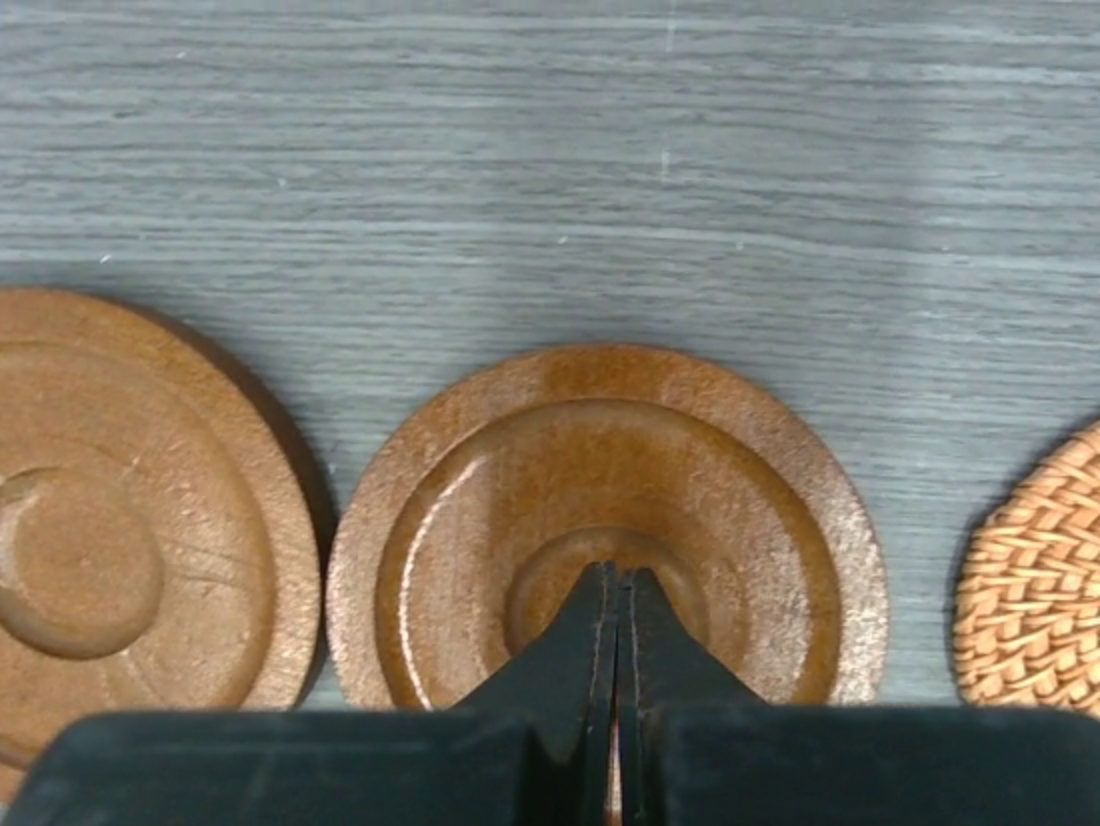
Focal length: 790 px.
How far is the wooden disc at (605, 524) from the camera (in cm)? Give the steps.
Physical span ~ 10.0 cm
Edges: (341, 529), (869, 521)
Span in the image = sqrt((869 - 341)**2 + (529 - 521)**2) = 528 px
Distance from the camera = focal length * physical span / span in the image = 790 * 10.0 / 528 = 15.0 cm
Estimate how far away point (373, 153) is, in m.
0.15
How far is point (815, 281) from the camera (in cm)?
15.0
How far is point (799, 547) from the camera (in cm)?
14.8
